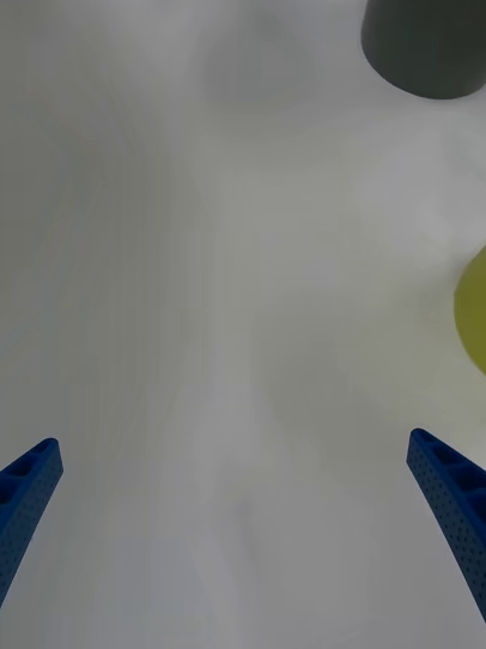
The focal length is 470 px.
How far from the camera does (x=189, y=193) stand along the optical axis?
0.447 m

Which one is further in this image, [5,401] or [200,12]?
[200,12]

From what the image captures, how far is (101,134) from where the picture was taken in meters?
0.461

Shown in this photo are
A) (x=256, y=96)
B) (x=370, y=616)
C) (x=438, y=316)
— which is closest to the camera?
(x=370, y=616)

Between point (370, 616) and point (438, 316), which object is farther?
point (438, 316)

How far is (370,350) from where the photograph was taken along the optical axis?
411 mm

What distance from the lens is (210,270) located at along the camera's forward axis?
42.3cm

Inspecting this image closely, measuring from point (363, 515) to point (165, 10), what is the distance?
563 millimetres

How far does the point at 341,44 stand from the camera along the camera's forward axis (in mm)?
523

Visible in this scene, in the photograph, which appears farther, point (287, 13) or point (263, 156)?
point (287, 13)

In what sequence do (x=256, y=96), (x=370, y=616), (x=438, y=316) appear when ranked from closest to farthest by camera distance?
(x=370, y=616), (x=438, y=316), (x=256, y=96)

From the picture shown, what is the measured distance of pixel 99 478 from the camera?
358 millimetres

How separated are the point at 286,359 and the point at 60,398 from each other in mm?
187

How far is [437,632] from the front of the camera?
34.7 cm

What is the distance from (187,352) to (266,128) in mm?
251

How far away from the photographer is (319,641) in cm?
33.9

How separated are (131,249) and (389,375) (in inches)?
9.94

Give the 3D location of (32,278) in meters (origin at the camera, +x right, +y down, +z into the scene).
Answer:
(-0.182, -0.040, 0.404)

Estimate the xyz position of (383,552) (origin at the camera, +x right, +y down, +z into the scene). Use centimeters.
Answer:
(10.7, 17.3, 36.1)

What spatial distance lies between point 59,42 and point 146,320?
1.119ft

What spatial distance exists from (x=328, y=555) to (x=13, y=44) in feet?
1.922

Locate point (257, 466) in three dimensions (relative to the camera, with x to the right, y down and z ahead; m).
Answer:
(0.012, 0.111, 0.373)

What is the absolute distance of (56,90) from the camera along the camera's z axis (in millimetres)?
476
